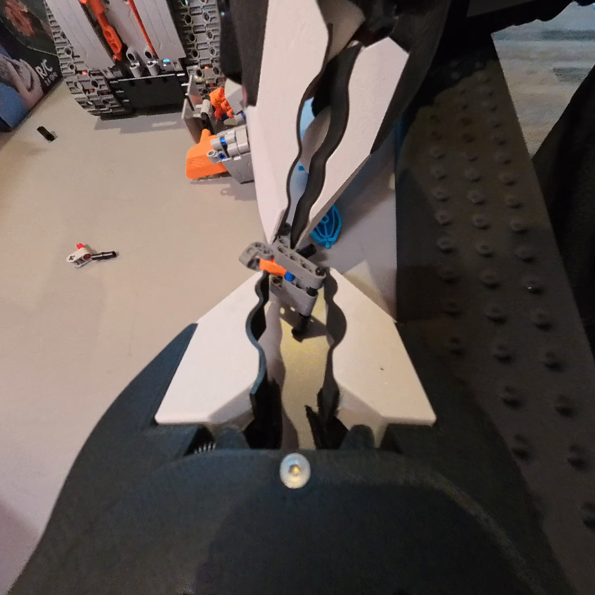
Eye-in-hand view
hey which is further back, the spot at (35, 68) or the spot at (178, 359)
spot at (35, 68)
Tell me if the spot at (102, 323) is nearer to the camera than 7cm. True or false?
False.
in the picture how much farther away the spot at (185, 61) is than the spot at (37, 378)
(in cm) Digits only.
6.9
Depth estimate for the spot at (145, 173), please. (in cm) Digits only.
23.4
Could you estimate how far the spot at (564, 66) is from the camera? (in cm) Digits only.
150.6
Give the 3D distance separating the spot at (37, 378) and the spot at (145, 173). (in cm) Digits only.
18.6
